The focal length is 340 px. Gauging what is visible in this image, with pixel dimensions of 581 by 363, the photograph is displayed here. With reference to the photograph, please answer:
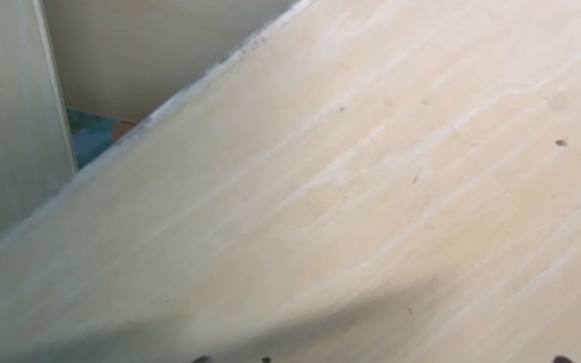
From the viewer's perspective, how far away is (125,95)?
1.391 ft

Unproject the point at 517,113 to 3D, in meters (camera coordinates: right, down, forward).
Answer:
(0.084, -0.024, 0.111)

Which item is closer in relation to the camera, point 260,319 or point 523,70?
point 523,70

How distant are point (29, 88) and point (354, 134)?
27.9 centimetres

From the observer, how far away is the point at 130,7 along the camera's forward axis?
0.382m

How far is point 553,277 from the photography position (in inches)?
5.15

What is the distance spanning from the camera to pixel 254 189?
0.376 ft

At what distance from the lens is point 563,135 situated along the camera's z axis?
11.3cm

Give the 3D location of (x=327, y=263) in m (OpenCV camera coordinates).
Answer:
(0.015, 0.029, 0.127)

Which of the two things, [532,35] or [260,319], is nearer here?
[532,35]

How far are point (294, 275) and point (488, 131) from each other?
3.43 inches

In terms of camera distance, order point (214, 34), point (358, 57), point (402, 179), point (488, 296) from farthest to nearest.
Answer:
point (214, 34), point (488, 296), point (402, 179), point (358, 57)

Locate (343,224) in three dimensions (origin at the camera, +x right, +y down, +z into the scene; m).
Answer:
(0.020, 0.014, 0.120)

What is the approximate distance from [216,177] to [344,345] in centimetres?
8.6

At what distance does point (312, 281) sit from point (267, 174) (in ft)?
0.142

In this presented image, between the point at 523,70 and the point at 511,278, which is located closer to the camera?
the point at 523,70

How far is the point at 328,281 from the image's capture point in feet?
0.426

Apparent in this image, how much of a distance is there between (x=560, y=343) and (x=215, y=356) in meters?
0.156

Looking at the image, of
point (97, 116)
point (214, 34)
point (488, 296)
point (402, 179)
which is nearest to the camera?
point (402, 179)

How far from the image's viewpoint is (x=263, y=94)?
10.5 centimetres

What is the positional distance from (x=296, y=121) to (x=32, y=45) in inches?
10.19

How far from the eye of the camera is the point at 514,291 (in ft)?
0.443

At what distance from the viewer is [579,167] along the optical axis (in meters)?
0.112
